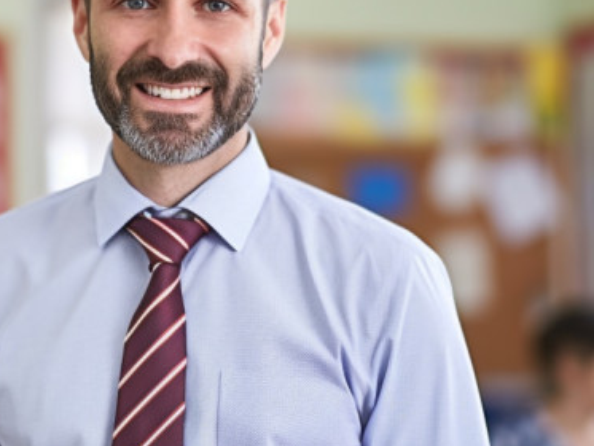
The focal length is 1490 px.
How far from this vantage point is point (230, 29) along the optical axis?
149 cm

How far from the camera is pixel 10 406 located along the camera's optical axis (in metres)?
1.50

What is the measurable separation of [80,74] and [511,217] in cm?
196

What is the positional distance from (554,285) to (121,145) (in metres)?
5.17

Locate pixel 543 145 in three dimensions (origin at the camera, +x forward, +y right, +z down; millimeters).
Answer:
(6542, 1060, -333)

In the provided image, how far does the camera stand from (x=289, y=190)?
1.60 metres

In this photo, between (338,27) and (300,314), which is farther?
(338,27)

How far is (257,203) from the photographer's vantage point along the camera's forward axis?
5.17 ft

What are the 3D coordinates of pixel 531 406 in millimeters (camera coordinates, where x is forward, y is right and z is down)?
(5893, 907, 716)

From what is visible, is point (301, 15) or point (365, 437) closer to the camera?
point (365, 437)

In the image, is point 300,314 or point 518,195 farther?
point 518,195

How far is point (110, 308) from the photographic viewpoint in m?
1.55

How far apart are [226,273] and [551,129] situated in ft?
16.9

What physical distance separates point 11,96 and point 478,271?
2.13m

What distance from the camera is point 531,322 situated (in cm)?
651

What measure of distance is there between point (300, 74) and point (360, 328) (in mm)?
4733

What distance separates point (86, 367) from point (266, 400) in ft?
0.64

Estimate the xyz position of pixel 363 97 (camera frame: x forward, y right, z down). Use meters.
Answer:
(6.28, 0.28, -0.52)

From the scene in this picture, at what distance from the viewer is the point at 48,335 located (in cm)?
153

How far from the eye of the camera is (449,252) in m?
6.39

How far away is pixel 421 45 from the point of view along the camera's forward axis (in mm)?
6353
